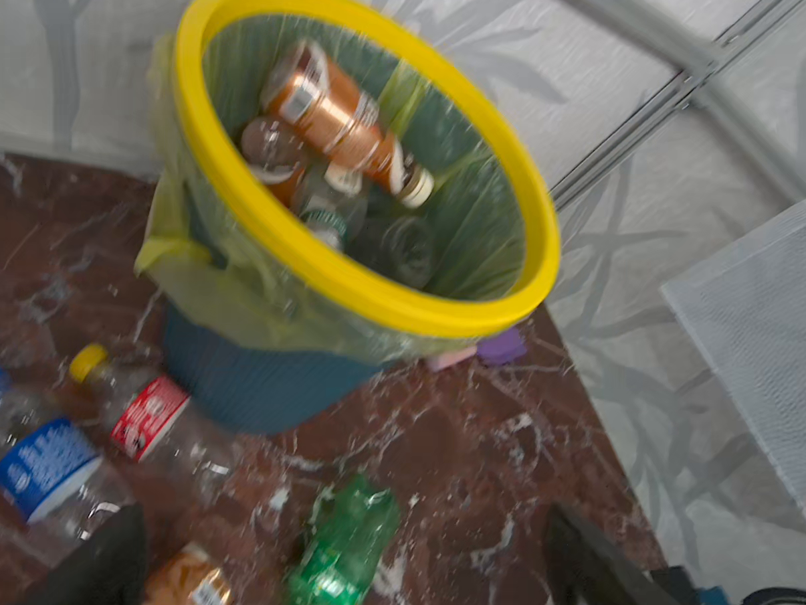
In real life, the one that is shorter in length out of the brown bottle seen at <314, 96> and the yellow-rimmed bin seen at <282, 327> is the brown bottle.
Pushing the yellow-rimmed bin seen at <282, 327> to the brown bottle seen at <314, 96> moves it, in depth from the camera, farther
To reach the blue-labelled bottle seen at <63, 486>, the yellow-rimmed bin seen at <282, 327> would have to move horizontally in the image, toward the left.
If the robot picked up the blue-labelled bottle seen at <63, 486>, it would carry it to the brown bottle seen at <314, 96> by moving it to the right in the frame.
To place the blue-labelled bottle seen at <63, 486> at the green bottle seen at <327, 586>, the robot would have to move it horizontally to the right in the image.
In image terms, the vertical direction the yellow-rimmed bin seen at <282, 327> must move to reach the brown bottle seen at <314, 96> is up.
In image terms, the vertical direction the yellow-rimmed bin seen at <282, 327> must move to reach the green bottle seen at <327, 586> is down.
